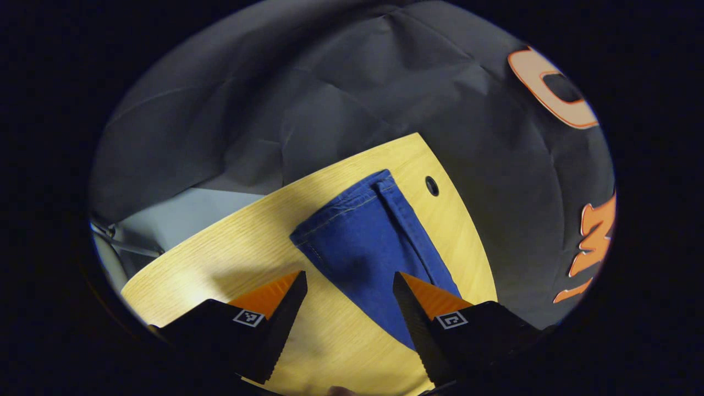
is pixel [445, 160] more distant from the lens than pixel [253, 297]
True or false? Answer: True
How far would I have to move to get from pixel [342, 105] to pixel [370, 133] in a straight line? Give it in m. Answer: 0.124 m
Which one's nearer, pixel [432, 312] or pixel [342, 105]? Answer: Pixel [432, 312]
